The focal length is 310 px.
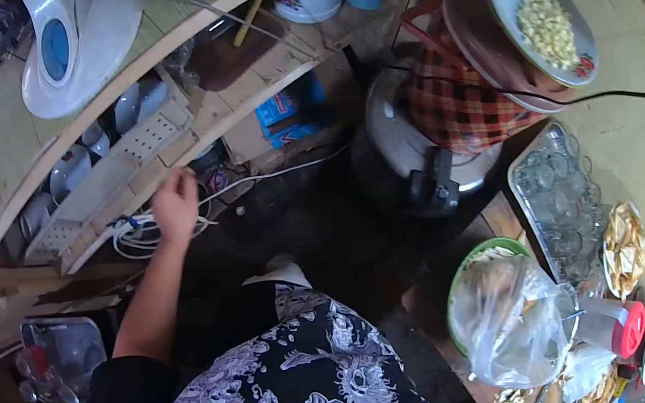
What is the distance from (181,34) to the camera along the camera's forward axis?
0.361 metres

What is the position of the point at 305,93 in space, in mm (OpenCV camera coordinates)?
(-53, -379, 1038)

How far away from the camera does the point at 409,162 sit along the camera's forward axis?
662mm

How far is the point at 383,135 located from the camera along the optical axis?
67.9 cm

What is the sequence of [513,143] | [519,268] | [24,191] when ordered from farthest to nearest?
1. [513,143]
2. [519,268]
3. [24,191]

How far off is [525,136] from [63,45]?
0.948 meters

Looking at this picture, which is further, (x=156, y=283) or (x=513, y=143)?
(x=513, y=143)

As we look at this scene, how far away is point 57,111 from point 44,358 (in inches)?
27.50

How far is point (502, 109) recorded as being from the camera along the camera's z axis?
0.419 meters

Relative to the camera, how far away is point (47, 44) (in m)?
0.279

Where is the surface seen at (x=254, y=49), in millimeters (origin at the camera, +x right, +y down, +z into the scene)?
(-154, -374, 681)

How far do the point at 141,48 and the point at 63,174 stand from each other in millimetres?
514

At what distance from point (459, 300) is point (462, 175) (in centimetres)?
28.3

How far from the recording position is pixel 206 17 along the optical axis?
0.368 m

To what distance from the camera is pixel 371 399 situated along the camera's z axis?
24.4cm

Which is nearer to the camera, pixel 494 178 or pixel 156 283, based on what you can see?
pixel 156 283

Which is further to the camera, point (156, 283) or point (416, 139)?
point (416, 139)

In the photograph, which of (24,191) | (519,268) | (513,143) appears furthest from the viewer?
(513,143)

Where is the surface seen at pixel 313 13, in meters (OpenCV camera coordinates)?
(-0.006, -0.459, 0.659)

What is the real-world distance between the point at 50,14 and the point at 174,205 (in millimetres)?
389

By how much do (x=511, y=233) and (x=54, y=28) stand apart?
3.115ft

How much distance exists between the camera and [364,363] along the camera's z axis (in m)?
0.282

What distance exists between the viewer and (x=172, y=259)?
16.67 inches
